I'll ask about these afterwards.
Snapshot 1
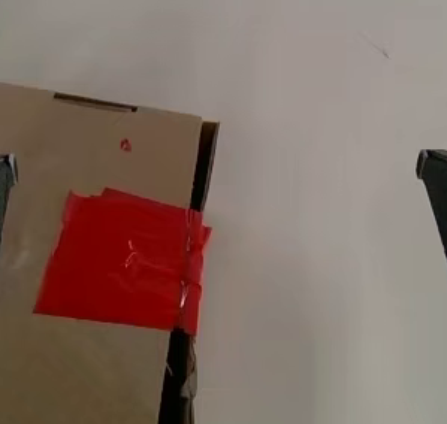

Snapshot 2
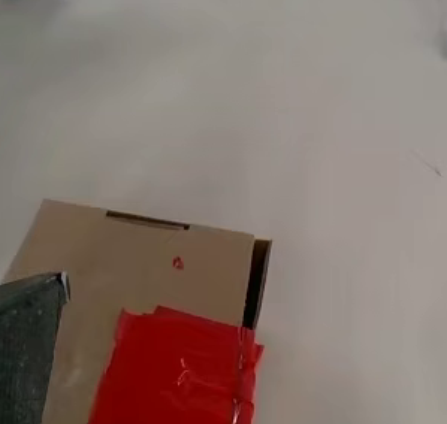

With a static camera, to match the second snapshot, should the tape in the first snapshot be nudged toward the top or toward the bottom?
toward the bottom
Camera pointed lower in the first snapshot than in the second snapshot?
yes
